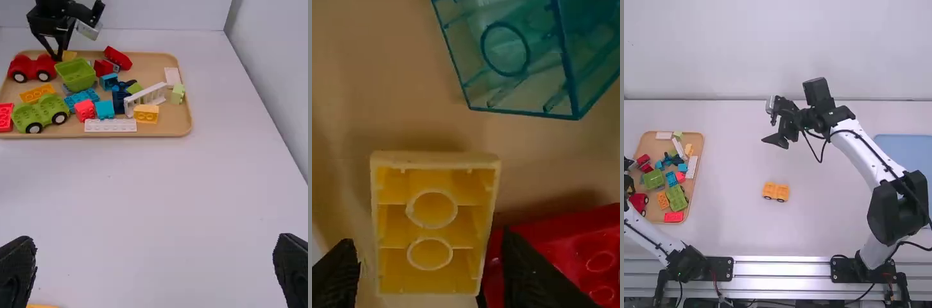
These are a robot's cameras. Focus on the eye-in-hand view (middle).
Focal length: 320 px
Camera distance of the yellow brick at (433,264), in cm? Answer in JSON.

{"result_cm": 9.2}

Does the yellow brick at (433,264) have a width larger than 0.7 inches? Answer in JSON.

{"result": true}

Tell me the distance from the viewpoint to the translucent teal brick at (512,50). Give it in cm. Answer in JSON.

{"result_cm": 7.4}

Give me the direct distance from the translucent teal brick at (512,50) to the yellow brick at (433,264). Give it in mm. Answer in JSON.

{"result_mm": 62}

